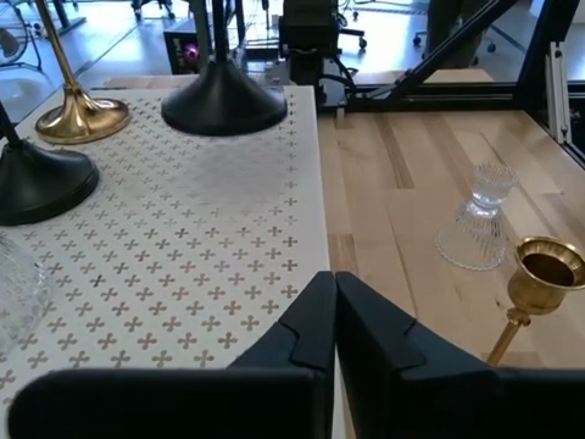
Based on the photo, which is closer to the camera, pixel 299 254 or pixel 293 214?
pixel 299 254

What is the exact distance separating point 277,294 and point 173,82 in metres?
0.731

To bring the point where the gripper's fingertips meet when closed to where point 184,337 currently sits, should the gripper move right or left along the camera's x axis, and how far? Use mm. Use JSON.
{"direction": "left", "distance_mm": 57}

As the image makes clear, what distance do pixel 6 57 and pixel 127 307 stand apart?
4.254m

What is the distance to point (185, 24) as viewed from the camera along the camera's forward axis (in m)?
2.429

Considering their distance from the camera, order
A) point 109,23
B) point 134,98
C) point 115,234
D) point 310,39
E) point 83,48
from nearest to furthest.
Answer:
point 115,234
point 134,98
point 310,39
point 83,48
point 109,23

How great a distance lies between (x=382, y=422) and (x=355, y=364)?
0.64 inches

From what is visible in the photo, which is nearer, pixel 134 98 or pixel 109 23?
pixel 134 98

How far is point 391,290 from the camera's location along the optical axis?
0.378 meters

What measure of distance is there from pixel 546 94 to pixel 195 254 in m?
0.650

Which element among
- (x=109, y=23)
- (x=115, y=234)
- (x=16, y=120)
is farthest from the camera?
(x=109, y=23)

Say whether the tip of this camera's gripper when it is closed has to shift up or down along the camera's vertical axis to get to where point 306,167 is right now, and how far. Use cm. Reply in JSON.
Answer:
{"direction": "up", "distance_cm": 5.4}

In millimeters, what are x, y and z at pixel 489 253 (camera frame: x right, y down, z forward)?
(200, 34, 396)

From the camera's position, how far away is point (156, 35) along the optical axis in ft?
13.045

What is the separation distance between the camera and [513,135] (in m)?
0.601

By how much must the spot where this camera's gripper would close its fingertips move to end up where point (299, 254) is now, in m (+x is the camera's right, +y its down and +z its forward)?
(-0.009, -0.003, 0.086)

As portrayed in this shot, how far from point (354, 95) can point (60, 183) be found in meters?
0.543

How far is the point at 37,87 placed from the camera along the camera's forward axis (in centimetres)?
306.7

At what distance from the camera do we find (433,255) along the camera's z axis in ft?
1.353

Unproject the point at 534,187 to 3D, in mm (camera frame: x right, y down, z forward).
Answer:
(311, -41, 498)

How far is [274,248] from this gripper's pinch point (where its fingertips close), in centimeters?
9.4

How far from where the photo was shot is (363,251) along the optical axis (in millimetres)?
421

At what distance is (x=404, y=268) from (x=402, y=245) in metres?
0.034

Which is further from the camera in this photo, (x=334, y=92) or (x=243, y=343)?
(x=334, y=92)

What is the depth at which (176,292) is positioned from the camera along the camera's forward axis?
0.183 m

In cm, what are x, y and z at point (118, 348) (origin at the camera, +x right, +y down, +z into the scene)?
(-7.1, 5.3, 16.2)

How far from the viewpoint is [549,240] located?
0.191m
